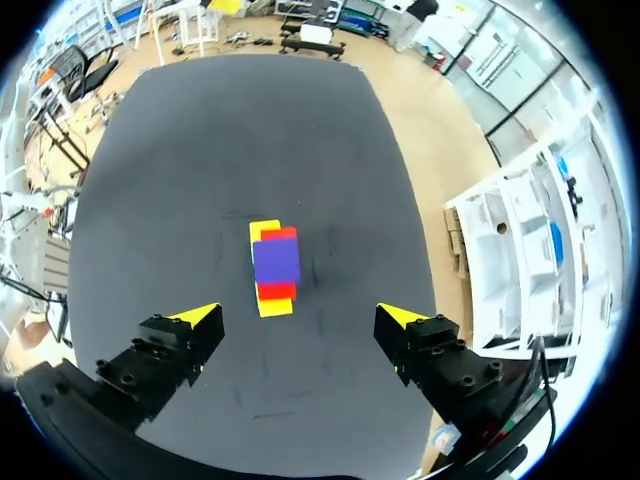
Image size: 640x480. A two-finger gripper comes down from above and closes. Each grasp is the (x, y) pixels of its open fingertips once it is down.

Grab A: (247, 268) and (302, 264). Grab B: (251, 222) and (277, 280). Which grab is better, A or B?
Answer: A

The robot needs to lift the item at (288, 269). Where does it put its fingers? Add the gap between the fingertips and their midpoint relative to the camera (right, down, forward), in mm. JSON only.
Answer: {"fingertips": [[244, 269], [305, 264]], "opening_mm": 59, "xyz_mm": [-30, 32, 198]}

